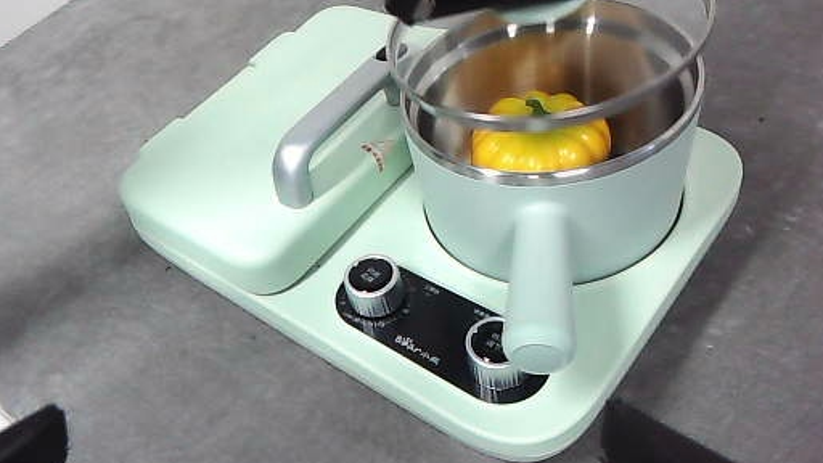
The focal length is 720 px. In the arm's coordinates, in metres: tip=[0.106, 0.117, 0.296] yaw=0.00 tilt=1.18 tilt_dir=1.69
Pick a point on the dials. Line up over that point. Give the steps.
Dials: pixel (372, 286)
Going straight down, the gripper lands: below the image
Error right in the image ~ -0.032 m
Error up in the image ~ 0.214 m
Image right, in the arm's axes = (cos(yaw), sin(yaw)) = (cos(0.00), sin(0.00)) = (1.000, 0.000)
Image up, in the arm's axes = (-sin(yaw), cos(yaw)) = (0.000, 1.000)
Move = error right * image right + error up * image up = -0.032 * (1.000, 0.000) + 0.214 * (0.000, 1.000) = (-0.032, 0.214) m
New position = tip + move = (0.106, 0.117) + (-0.032, 0.214) = (0.074, 0.331) m
Length of the move = sqrt((-0.032)**2 + 0.214**2) = 0.216 m
Lined up before the move (within 0.02 m)? 0.216 >= 0.02, so no
